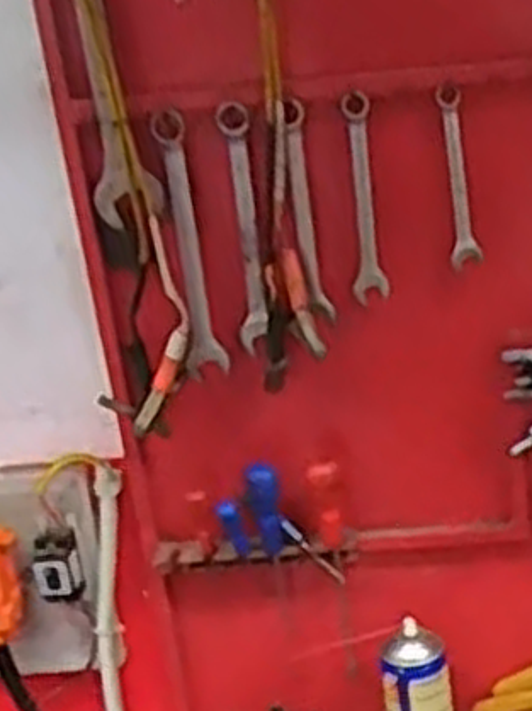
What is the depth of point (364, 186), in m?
1.060
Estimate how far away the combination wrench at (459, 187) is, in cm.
105.3
